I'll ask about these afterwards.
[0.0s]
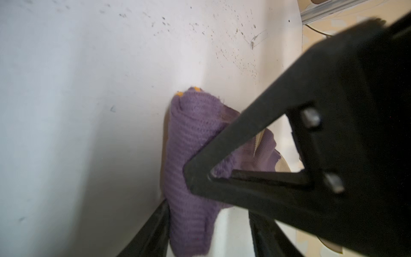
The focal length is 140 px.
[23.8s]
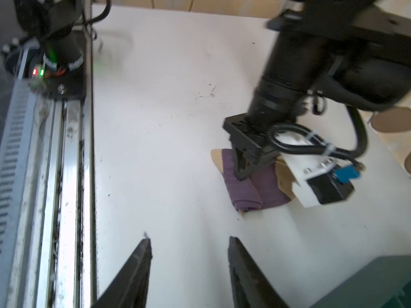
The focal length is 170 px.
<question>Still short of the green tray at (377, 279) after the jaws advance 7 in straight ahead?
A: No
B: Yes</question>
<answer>A: No</answer>
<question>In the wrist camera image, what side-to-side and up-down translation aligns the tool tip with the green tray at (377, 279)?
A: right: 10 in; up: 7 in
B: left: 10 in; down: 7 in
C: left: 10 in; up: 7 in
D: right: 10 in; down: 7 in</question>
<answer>D: right: 10 in; down: 7 in</answer>
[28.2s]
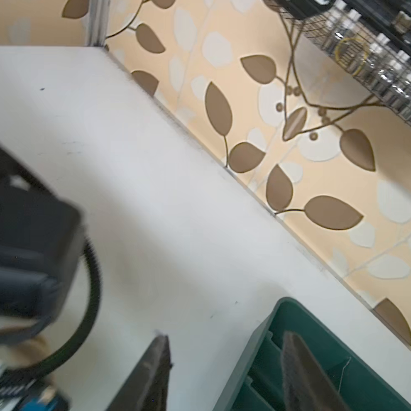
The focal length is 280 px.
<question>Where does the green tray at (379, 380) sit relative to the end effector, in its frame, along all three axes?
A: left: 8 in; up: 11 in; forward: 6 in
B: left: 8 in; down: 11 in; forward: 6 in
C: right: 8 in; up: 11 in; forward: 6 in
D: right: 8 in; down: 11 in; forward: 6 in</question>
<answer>D: right: 8 in; down: 11 in; forward: 6 in</answer>
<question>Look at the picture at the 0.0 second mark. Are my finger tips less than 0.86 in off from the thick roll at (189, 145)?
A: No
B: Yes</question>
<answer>A: No</answer>
